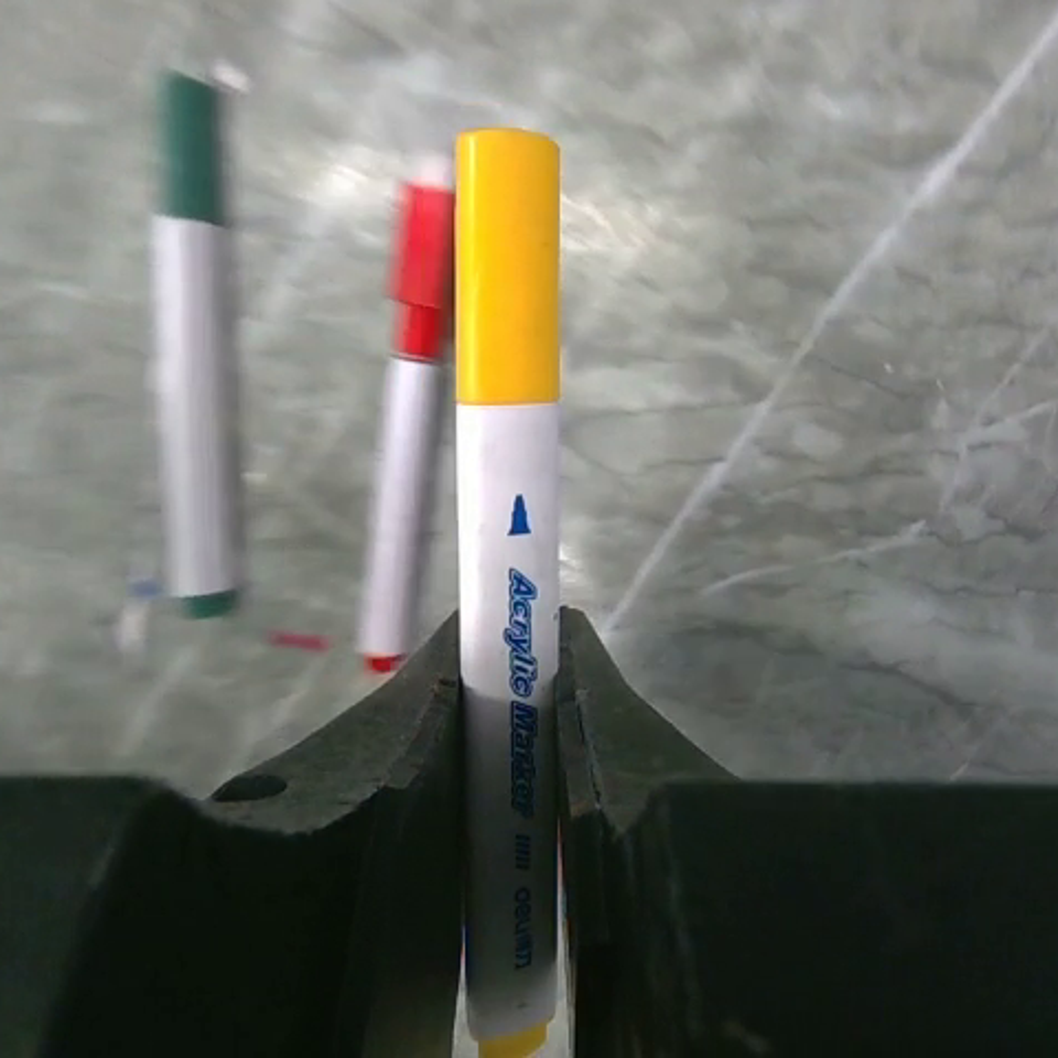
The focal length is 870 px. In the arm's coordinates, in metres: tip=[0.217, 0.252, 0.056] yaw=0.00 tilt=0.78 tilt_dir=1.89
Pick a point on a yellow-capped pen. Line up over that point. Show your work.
Yellow-capped pen: pixel (508, 552)
Spot straight below the gripper: (583, 581)
Offset right in the image ~ 0.012 m (measured parallel to the ground, though from here the point appears left of the landing spot)
Offset up in the image ~ 0.022 m
Image right, in the arm's axes = (cos(yaw), sin(yaw)) = (cos(0.00), sin(0.00)) = (1.000, 0.000)
Image up, in the arm's axes = (-sin(yaw), cos(yaw)) = (0.000, 1.000)
Move = offset right * image right + offset up * image up = 0.012 * (1.000, 0.000) + 0.022 * (0.000, 1.000) = (0.012, 0.022) m
New position = tip + move = (0.217, 0.252) + (0.012, 0.022) = (0.229, 0.274) m
Length of the move = sqrt(0.012**2 + 0.022**2) = 0.025 m
Lined up to begin with (within 0.02 m)? 0.025 >= 0.02, so no
